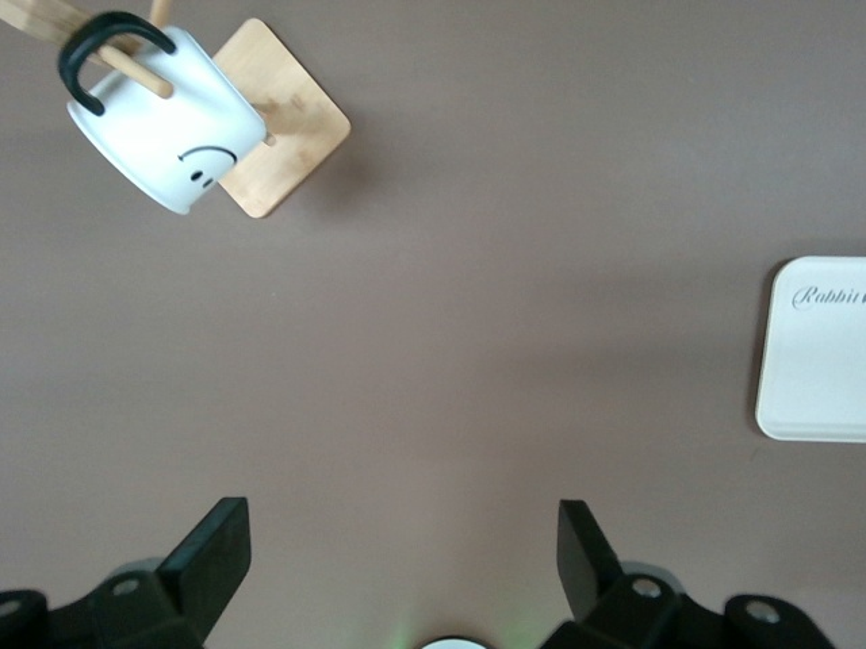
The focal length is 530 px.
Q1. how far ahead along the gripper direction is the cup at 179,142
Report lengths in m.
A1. Around 0.184 m to go.

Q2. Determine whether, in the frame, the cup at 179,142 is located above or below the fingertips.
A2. In the frame, the cup at 179,142 is above the fingertips.

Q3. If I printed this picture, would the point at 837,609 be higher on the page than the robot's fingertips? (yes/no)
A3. No.

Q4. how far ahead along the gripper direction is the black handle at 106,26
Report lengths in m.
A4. Around 0.142 m to go.

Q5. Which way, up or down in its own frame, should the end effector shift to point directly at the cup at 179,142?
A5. Go up.

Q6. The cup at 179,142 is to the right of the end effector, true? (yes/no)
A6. No

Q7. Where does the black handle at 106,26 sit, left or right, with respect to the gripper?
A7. Left, judging by the image.

